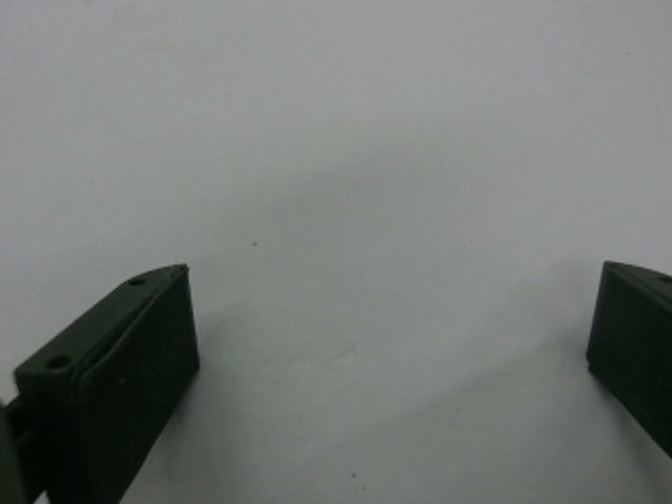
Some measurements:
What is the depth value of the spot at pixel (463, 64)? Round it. 6 inches
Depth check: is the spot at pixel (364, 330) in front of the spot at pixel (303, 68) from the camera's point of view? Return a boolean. true
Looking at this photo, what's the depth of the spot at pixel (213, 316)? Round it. 4 inches
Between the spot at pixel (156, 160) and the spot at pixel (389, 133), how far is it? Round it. 3 inches
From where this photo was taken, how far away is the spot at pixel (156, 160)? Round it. 5 inches
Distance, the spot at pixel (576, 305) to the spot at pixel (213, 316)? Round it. 3 inches
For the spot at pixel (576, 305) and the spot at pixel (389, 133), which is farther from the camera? the spot at pixel (389, 133)
